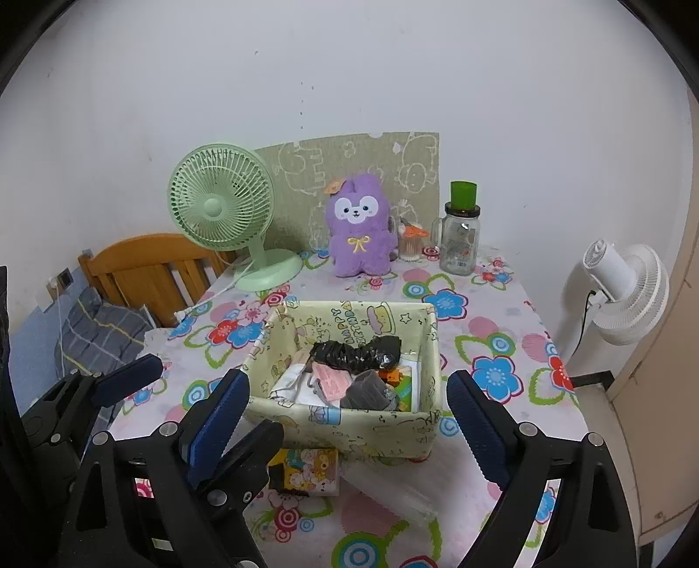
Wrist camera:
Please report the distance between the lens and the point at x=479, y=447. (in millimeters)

76 millimeters

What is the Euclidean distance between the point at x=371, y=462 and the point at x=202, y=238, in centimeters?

47.0 centimeters

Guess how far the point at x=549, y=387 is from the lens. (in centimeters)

28.0 centimeters

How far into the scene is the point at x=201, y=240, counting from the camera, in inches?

18.4 inches

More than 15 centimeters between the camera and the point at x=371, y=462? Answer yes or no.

yes

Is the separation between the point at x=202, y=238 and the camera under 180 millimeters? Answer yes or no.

no

